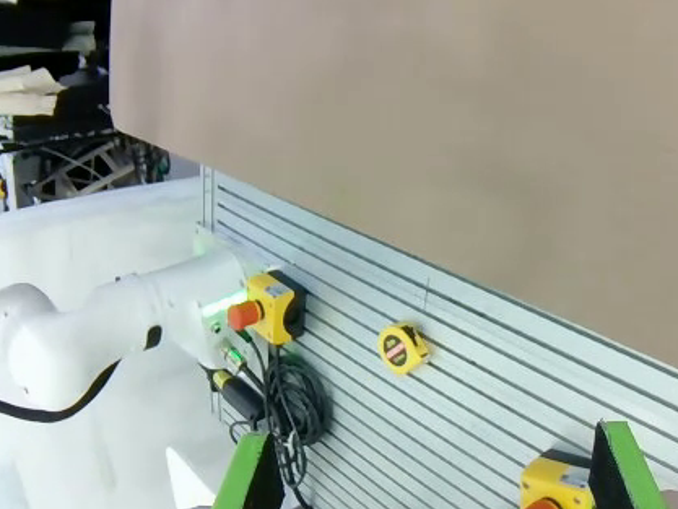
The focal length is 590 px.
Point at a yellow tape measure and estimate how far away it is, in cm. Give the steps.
Pixel: (402, 345)
Endpoints: (388, 325), (417, 369)
Size in the image = √((417 - 388)² + (369 - 325)²) = 53 px
Physical size ≈ 6.1 cm
Distance = focal length × physical size / size in the image = 590 × 6.1 / 53 = 67.9 cm
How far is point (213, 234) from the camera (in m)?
0.964
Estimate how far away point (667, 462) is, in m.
0.504
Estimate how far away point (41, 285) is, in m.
1.614
